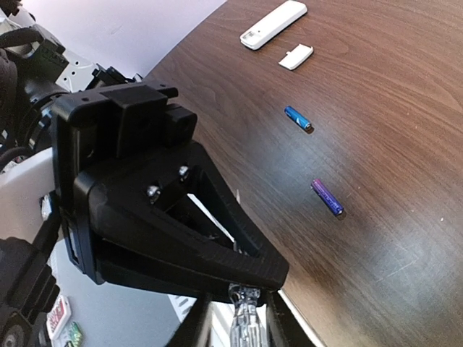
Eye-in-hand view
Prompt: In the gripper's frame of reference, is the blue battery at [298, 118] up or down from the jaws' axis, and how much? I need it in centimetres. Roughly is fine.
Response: 3 centimetres up

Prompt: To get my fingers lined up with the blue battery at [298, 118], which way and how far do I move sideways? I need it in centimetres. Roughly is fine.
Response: 7 centimetres to the right

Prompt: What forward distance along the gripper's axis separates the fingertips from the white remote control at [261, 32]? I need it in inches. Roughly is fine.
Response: 15 inches

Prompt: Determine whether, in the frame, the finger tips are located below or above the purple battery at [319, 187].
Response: below

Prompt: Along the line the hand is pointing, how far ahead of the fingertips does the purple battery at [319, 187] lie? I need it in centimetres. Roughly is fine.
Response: 15 centimetres

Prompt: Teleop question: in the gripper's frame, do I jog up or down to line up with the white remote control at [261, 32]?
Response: up

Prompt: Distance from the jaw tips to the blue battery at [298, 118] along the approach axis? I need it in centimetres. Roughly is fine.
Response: 22 centimetres

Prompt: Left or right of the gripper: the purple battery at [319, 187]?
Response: right

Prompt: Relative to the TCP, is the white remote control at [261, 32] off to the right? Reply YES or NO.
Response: YES

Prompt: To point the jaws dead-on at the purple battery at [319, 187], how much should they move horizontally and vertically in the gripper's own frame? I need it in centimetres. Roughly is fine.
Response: 8 centimetres to the right and 2 centimetres down

